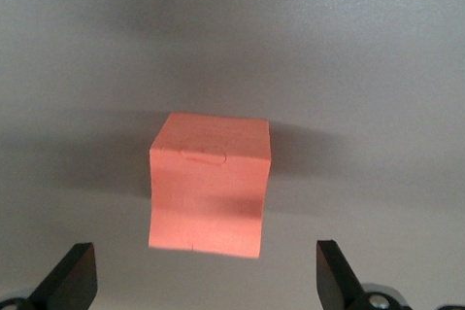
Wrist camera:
(1) Do you know how wide the orange block is? (in inches) Round it.
Solution: The orange block: about 2 in.
